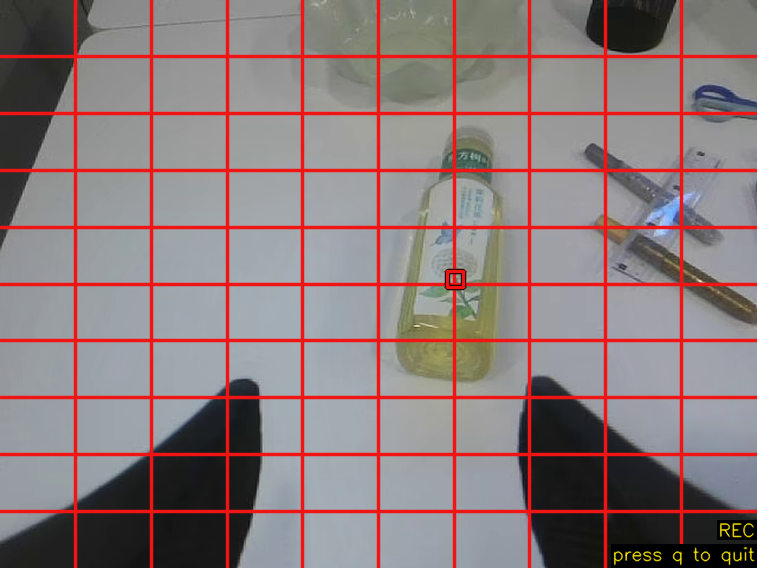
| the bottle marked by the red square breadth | 5.8cm. |
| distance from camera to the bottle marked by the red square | 35.9cm. |
